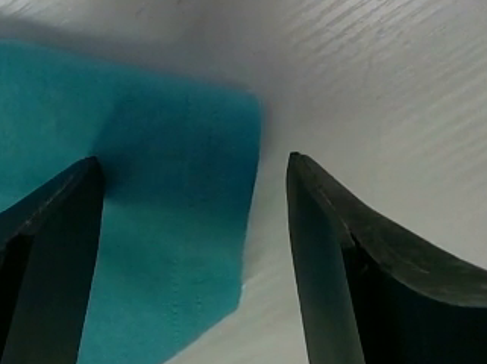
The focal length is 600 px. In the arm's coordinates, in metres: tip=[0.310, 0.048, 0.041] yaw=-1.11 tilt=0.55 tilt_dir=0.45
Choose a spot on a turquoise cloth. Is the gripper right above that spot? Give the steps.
Turquoise cloth: at (167, 166)
Where the gripper would land: (195, 154)
Gap right in the picture ≈ -0.008 m
Gap up in the picture ≈ -0.003 m
Picture right, in the arm's axes = (cos(yaw), sin(yaw)) = (cos(-1.11), sin(-1.11)) = (0.445, -0.896)
Picture up, in the arm's axes = (-sin(yaw), cos(yaw)) = (0.896, 0.445)
Move = gap right * picture right + gap up * picture up = -0.008 * (0.445, -0.896) + (-0.003) * (0.896, 0.445) = (-0.006, 0.006) m
New position = tip + move = (0.310, 0.048) + (-0.006, 0.006) = (0.304, 0.054) m
Length of the move = sqrt((-0.006)^2 + 0.006^2) = 0.008 m
Lined up (within 0.02 m)? 0.008 < 0.02, so yes
